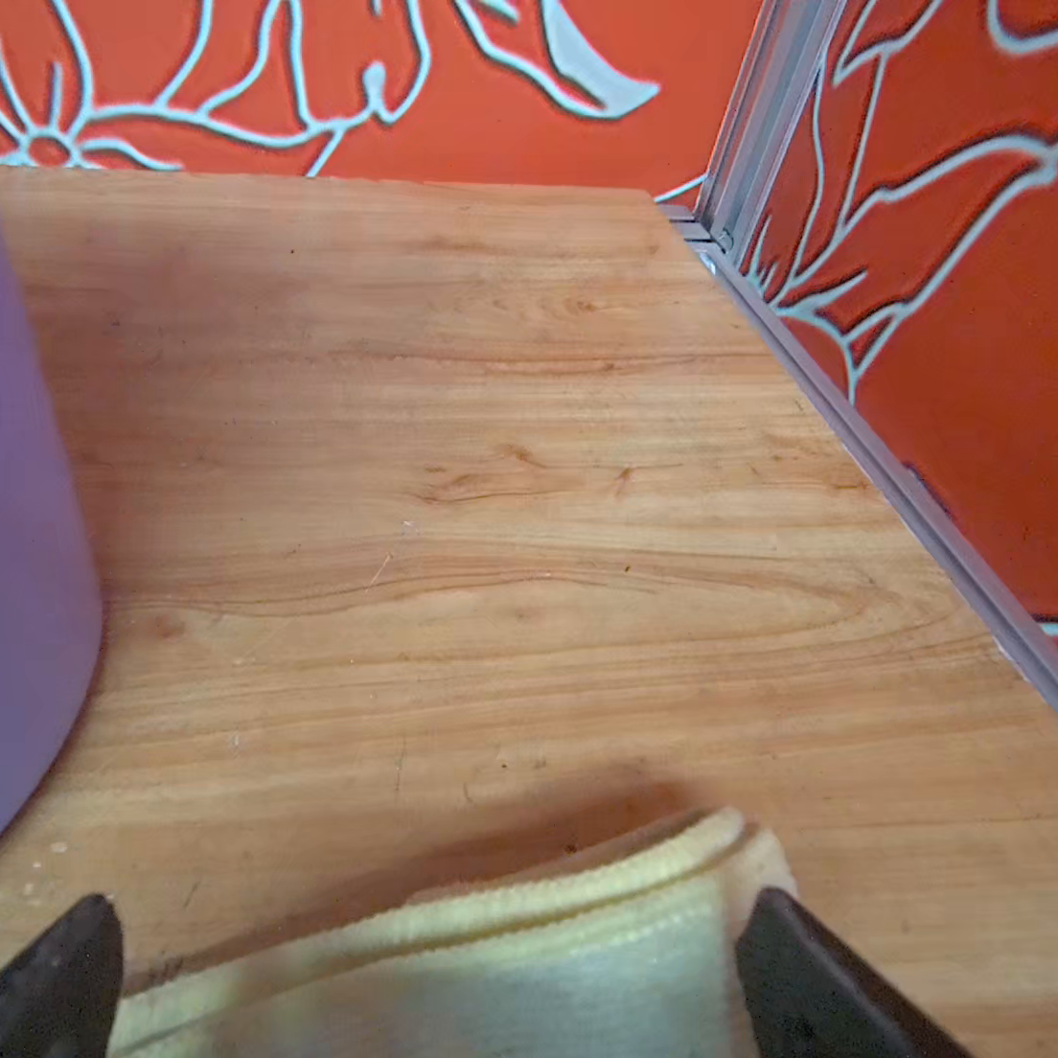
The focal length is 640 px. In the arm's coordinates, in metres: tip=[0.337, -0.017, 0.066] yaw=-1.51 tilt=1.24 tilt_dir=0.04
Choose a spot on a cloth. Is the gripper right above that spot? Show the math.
Cloth: at (521, 1012)
Going straight down, the gripper lands at: (430, 977)
Error right in the picture ~ 0.016 m
Error up in the picture ~ -0.004 m
Picture right, in the arm's axes = (cos(yaw), sin(yaw)) = (cos(-1.51), sin(-1.51)) = (0.061, -0.998)
Picture up, in the arm's axes = (-sin(yaw), cos(yaw)) = (0.998, 0.061)
Move = error right * picture right + error up * picture up = 0.016 * (0.061, -0.998) + (-0.004) * (0.998, 0.061) = (-0.003, -0.016) m
Goal = tip + move = (0.337, -0.017) + (-0.003, -0.016) = (0.334, -0.033) m
Distance to move = sqrt((-0.003)**2 + (-0.016)**2) = 0.016 m
Lined up (within 0.02 m)? 0.016 < 0.02, so yes
